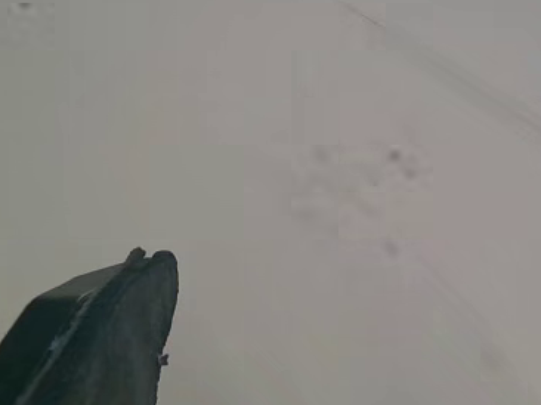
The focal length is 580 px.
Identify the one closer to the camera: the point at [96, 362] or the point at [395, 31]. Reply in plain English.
Going with the point at [96, 362].
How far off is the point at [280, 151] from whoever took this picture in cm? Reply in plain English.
Roughly 24.9 cm.
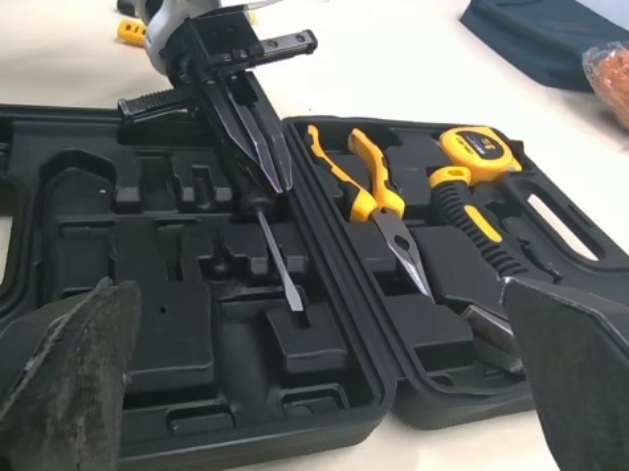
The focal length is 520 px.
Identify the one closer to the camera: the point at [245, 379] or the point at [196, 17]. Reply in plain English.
Going with the point at [245, 379].
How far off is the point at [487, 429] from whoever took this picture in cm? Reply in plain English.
Roughly 24.3 cm.
